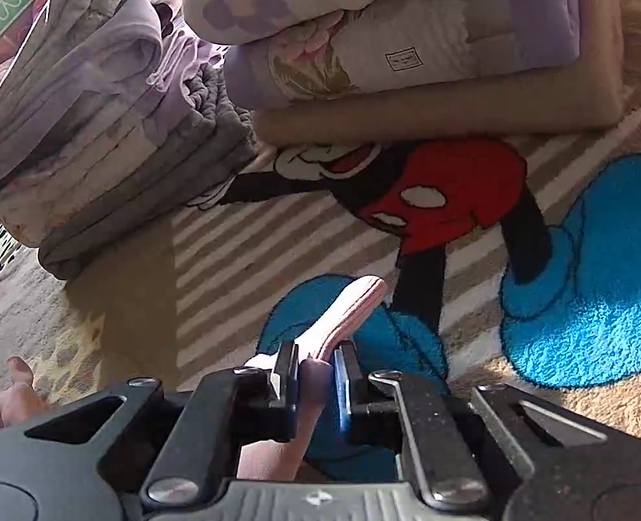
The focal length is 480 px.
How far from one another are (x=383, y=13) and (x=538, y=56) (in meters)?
0.08

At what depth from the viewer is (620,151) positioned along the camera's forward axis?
0.19 meters

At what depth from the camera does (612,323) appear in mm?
154

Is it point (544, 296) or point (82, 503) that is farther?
point (544, 296)

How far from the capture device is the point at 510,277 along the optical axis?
0.629ft

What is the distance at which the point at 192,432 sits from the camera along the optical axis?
72 millimetres

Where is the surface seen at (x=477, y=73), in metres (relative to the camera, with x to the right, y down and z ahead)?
(0.075, -0.088, 0.210)

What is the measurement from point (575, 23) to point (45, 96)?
0.35 metres

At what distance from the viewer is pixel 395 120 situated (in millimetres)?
265

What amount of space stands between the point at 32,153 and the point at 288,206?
24.5 cm

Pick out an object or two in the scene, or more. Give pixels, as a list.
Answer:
- ribbed pink cuff [347,312]

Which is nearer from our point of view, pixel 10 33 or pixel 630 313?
pixel 630 313

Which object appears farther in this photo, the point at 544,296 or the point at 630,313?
the point at 544,296

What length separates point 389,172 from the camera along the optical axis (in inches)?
10.78

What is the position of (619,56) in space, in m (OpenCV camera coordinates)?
(0.158, -0.105, 0.202)

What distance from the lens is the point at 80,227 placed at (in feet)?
1.29

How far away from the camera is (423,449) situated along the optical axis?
6.9 centimetres
